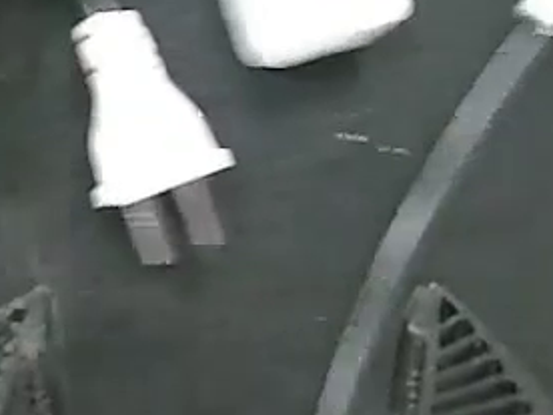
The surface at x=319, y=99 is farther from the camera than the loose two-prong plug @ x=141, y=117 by 1.1 inches.
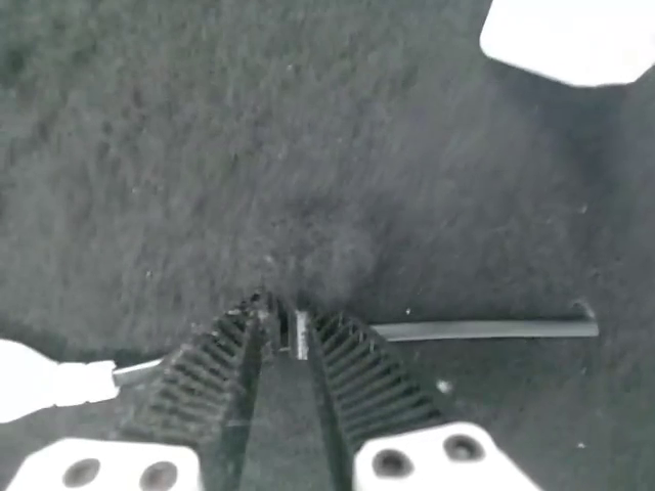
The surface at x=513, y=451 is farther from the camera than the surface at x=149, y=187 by 0.9 inches.
